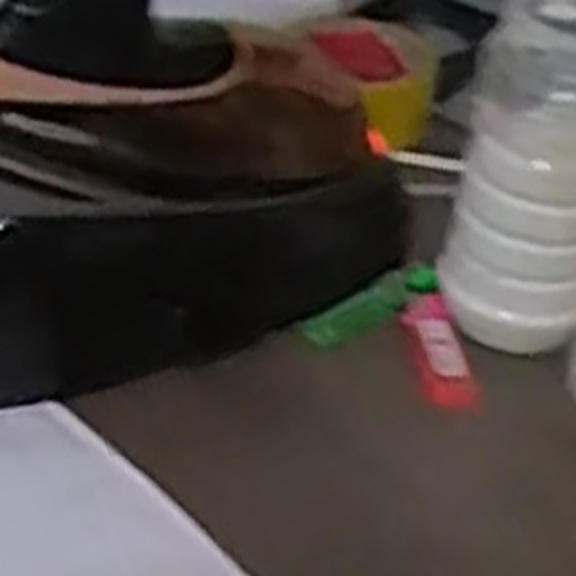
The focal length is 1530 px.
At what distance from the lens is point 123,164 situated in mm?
685

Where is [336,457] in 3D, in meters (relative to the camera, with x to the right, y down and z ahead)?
(0.022, 0.076, 0.682)

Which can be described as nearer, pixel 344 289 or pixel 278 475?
pixel 278 475

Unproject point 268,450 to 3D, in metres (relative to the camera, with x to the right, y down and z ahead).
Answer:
(-0.009, 0.073, 0.682)

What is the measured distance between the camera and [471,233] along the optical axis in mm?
732

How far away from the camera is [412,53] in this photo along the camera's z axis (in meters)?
0.920

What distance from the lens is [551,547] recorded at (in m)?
0.650

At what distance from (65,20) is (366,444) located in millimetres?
228

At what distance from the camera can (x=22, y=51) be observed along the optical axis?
647 millimetres

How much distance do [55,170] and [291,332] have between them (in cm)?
14.6

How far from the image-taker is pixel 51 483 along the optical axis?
0.643m

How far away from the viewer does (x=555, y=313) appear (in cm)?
73.9

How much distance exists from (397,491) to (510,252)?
5.14 inches

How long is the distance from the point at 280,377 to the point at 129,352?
0.240 feet

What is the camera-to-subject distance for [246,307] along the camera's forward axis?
72.8 centimetres

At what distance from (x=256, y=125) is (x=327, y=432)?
146 mm

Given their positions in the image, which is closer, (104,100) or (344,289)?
(104,100)

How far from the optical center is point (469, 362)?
2.437ft

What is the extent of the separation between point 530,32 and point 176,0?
15.9 centimetres

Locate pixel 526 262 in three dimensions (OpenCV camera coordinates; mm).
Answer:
(111, -11, 724)
